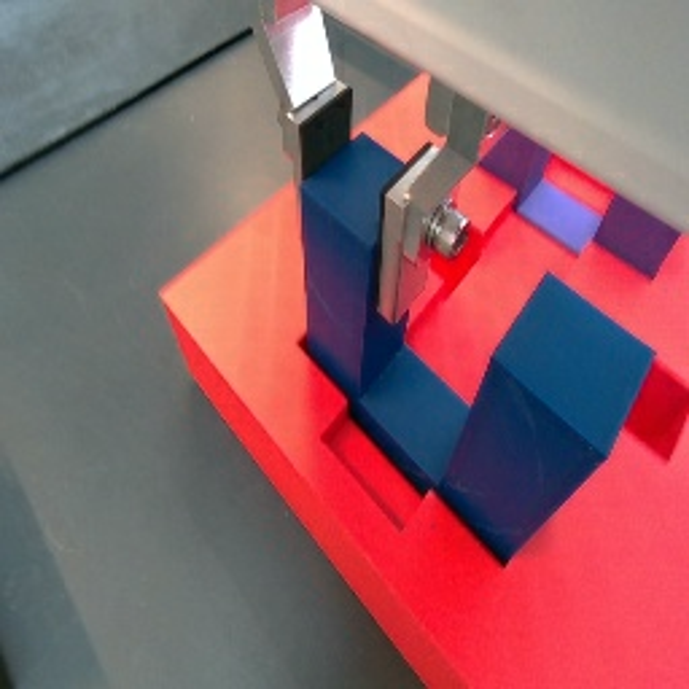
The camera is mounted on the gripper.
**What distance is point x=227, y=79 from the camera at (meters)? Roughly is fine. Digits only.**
0.38

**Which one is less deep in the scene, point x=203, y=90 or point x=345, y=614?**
point x=345, y=614

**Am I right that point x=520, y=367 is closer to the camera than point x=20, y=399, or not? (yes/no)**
yes

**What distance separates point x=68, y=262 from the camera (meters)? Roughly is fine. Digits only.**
0.28

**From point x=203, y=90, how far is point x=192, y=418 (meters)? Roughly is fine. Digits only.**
0.25

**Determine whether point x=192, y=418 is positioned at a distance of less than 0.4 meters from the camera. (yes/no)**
yes

